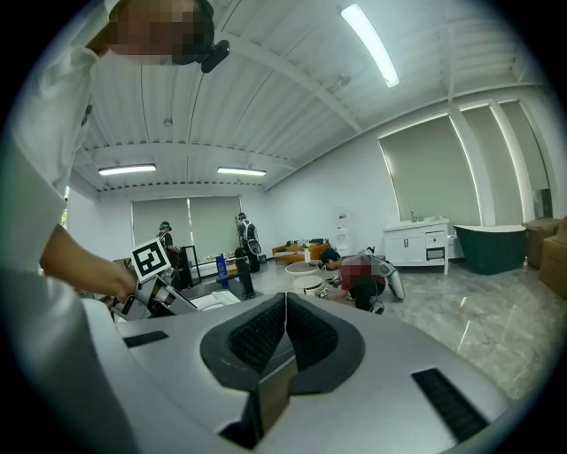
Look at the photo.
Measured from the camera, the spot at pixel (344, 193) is 9 ft away.
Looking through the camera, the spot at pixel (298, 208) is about 13 ft away.
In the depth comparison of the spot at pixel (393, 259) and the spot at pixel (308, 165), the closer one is the spot at pixel (393, 259).
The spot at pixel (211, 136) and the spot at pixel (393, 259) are 12 ft apart.
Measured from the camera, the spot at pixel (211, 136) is 6 ft away.
